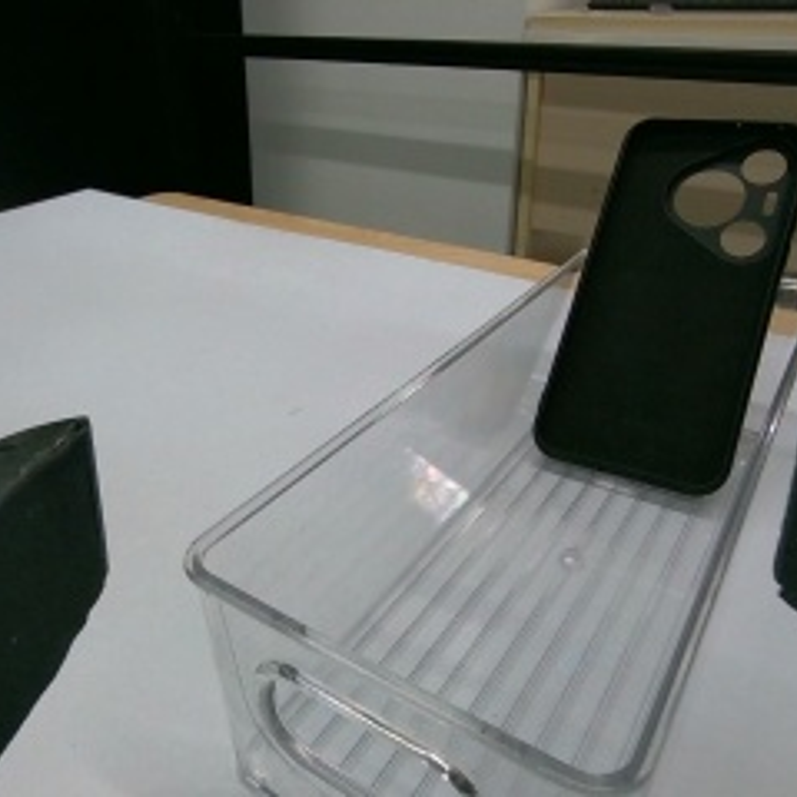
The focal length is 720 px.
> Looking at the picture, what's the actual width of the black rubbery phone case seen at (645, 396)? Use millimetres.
76 millimetres
